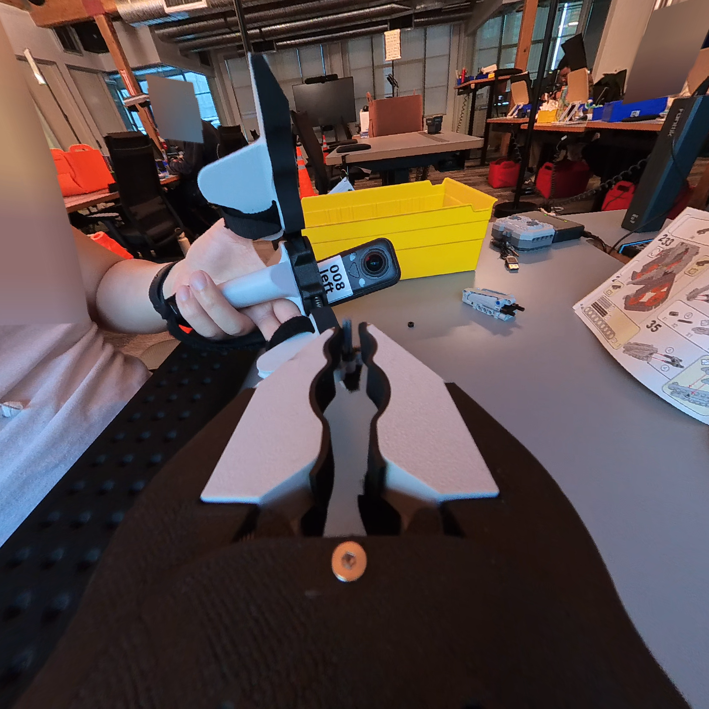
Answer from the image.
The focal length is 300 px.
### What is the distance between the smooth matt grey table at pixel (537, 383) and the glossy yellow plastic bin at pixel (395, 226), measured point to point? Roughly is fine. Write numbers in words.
twenty-seven centimetres

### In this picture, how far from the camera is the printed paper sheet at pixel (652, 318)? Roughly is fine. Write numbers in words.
twenty-five centimetres

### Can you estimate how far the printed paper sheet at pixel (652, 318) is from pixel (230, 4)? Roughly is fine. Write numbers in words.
seven hundred four centimetres

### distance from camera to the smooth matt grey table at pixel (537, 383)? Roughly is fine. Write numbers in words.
twenty-seven centimetres

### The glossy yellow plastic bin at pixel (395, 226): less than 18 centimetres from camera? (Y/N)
N

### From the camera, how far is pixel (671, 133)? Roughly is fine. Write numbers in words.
forty-four centimetres

